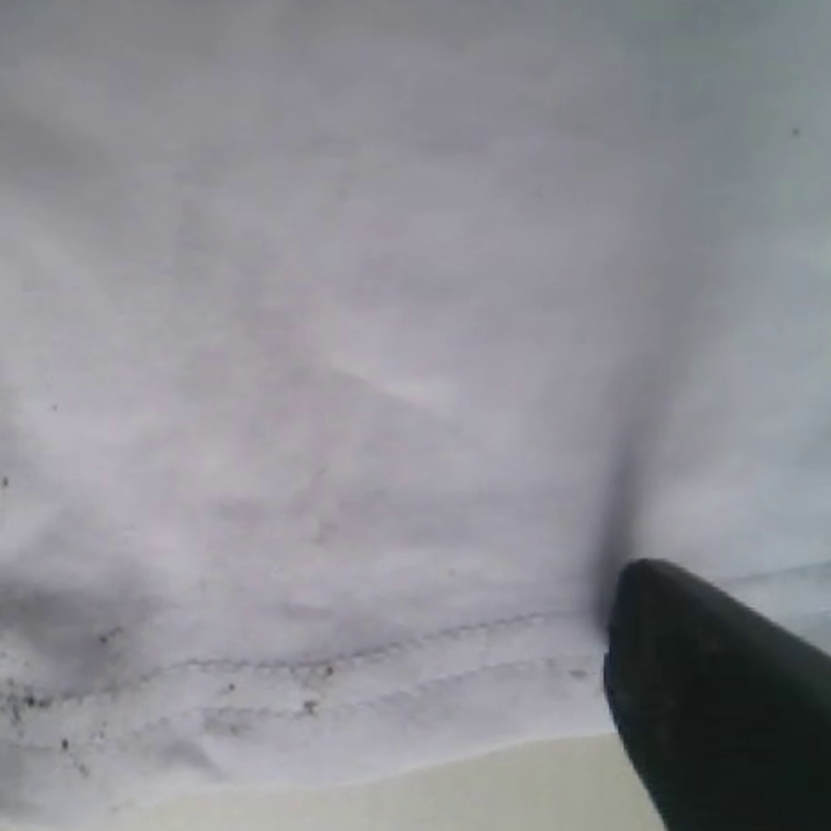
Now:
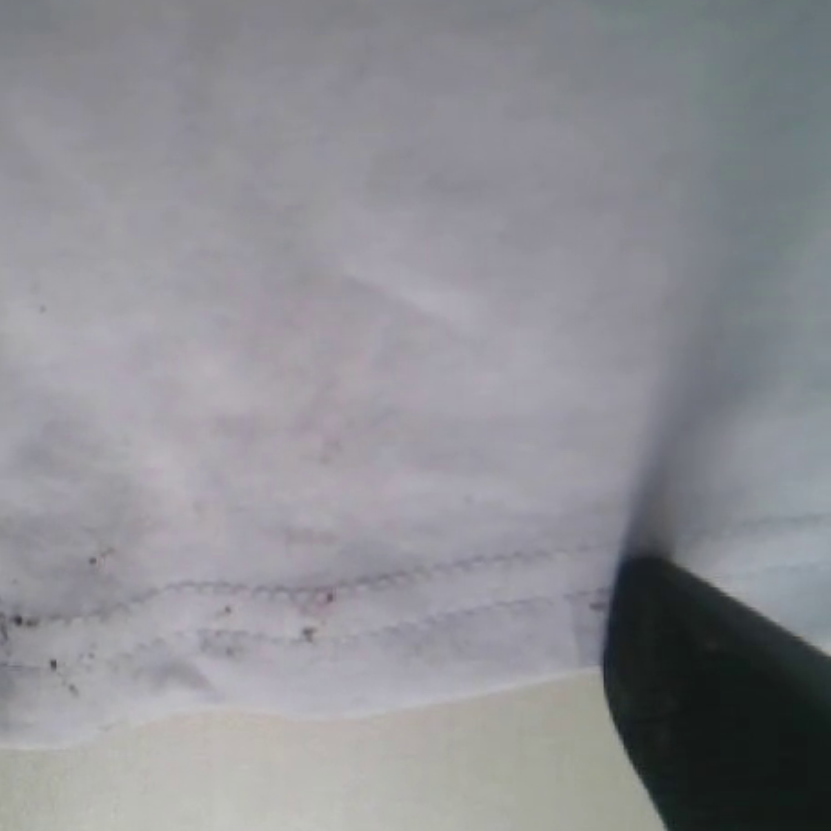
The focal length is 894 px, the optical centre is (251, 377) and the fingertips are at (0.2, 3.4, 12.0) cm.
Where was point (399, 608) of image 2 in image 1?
[393, 677]
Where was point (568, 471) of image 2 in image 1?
[541, 543]
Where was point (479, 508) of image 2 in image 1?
[462, 579]
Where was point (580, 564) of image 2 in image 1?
[557, 629]
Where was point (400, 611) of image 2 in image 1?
[395, 681]
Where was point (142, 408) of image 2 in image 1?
[148, 496]
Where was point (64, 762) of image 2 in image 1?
out of view
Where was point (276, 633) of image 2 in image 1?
[279, 707]
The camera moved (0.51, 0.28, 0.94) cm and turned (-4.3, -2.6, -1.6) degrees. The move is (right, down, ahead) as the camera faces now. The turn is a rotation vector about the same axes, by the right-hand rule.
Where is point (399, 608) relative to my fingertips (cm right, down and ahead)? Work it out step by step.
In image 1: (393, 677)
Lens distortion: small
Corrected for the turn = (393, 677) rotated by (4.3, 2.6, 1.6) degrees = (424, 610)
Disparity in x = 424 - 399 = 25 px
Pixels from centre = 424 - 251 = 173 px
Depth = (focal length * move right - pixels from centre * move ahead) / disparity = (894 * 0.51 - 173 * 0.94) / 25 = (455.94 - 162.62) / 25 = 293.32 / 25 = 11.7 cm
Right of the camera = (x - centre x) * depth / focal length = (399 - 251) * 11.7 / 894 = 1.9 cm
Down from the camera = (y - centre y) * depth / focal length = (608 - 377) * 11.7 / 894 = 3.0 cm
From the fingertips = (right, down, depth) - fingertips = (1.9, 3.0, 11.7) - (0.2, 3.4, 12.0) = (1.7, -0.4, -0.3) cm
Between the fingers? yes
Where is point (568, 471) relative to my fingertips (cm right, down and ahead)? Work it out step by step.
In image 1: (541, 543)
Lens distortion: small
Corrected for the turn = (541, 543) rotated by (4.3, 2.6, 1.6) degrees = (579, 485)
Disparity in y = 485 - 471 = 14 px
Pixels from centre = 485 - 377 = 108 px
Depth = (focal length * move down - pixels from centre * move ahead) / disparity = (894 * 0.28 - 108 * 0.94) / 14 = (250.32 - 101.52) / 14 = 148.8 / 14 = 10.6 cm
Right of the camera = (x - centre x) * depth / focal length = (568 - 251) * 10.6 / 894 = 3.8 cm
Down from the camera = (y - centre y) * depth / focal length = (471 - 377) * 10.6 / 894 = 1.1 cm
From the fingertips = (right, down, depth) - fingertips = (3.8, 1.1, 10.6) - (0.2, 3.4, 12.0) = (3.6, -2.3, -1.4) cm
Between the fingers? no
